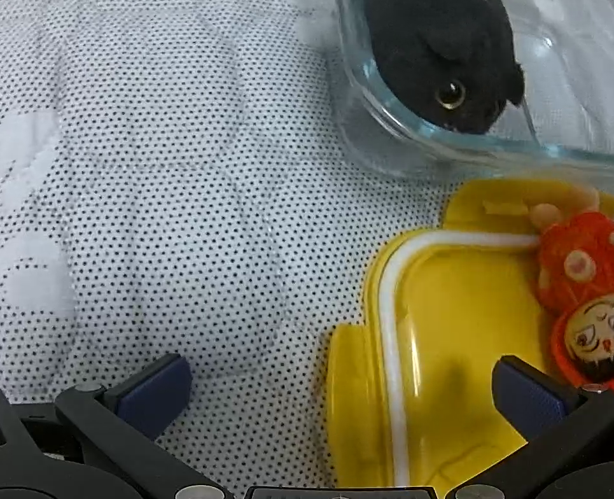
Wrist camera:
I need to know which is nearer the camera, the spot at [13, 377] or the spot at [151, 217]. That would be the spot at [13, 377].
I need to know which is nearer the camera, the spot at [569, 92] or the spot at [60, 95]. That would be the spot at [60, 95].
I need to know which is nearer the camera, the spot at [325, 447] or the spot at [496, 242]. That would be the spot at [325, 447].
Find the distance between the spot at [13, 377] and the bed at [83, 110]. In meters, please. approx 0.099m
